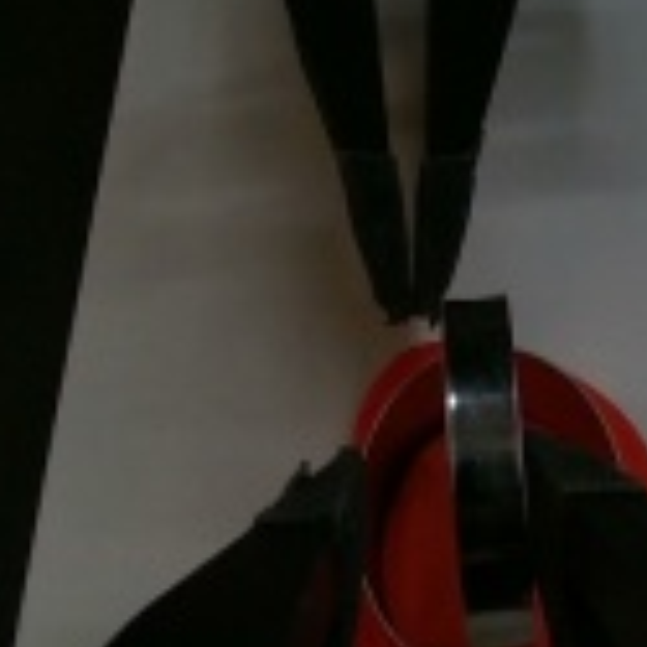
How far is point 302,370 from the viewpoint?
22.5 centimetres

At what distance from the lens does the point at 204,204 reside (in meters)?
0.252

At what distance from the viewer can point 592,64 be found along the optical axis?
9.61 inches

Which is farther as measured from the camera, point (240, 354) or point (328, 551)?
point (240, 354)

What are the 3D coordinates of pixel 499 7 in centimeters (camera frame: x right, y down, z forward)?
(3.8, -5.0, 17.3)

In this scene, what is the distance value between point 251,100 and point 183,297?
0.055 metres

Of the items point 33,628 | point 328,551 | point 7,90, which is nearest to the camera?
point 328,551

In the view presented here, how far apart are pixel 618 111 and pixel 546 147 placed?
0.077 ft

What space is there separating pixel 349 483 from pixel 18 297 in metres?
0.161

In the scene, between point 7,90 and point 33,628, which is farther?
point 7,90

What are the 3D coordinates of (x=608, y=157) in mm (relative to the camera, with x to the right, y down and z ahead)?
(83, -36, 231)

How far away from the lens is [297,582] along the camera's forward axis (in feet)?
0.314

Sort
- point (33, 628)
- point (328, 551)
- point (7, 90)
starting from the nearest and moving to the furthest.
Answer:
1. point (328, 551)
2. point (33, 628)
3. point (7, 90)

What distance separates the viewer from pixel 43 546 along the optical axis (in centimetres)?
22.0

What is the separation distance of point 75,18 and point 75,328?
0.094 meters

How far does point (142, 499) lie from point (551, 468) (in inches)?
5.07

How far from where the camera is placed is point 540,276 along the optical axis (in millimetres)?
221

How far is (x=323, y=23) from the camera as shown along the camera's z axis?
0.177m

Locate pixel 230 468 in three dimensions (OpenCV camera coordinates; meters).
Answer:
(-0.024, 0.029, 0.218)

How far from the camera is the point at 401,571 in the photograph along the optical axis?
0.608 feet

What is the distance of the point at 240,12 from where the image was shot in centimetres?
27.8

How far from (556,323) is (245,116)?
0.360ft

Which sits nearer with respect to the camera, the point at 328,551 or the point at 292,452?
the point at 328,551
